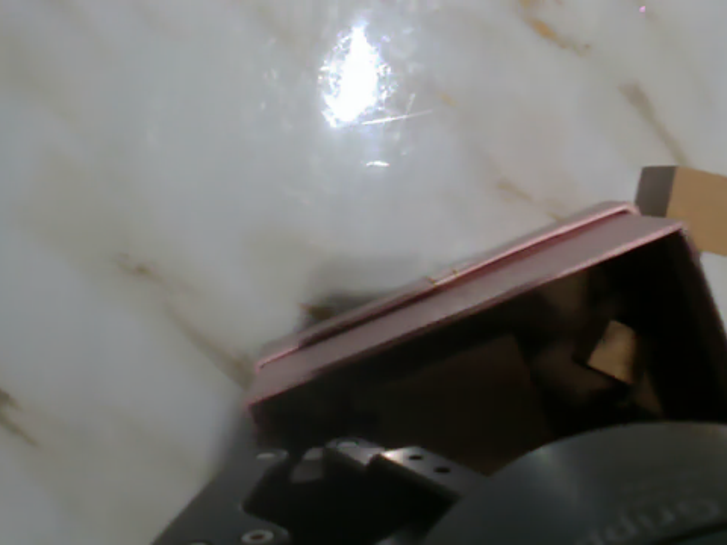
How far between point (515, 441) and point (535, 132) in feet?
0.412

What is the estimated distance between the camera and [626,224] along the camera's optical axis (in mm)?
229

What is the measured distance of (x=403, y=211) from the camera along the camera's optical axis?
0.278 meters

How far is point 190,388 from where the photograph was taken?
0.933ft

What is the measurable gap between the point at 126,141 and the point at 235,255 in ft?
0.200

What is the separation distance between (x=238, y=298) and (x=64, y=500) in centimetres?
11.1

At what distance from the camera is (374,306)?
0.269 meters

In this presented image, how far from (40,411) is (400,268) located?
158 millimetres

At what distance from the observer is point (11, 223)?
276mm

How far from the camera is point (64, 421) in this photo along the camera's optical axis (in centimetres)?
28.5

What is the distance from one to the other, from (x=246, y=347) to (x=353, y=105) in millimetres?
108

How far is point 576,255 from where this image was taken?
215 millimetres

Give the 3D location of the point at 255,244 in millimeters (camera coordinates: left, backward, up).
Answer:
(44, -278, 11)

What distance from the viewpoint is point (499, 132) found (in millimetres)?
275

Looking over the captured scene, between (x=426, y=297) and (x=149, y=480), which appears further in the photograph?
(x=149, y=480)

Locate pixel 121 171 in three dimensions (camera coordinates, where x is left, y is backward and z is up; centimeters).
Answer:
(9.5, -27.4, 4.0)

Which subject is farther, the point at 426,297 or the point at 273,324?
the point at 273,324

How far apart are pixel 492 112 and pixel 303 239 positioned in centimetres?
9.2

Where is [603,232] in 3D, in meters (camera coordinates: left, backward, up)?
(-0.083, -0.234, 0.014)

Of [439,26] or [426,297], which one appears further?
[439,26]

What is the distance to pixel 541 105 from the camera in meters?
0.274
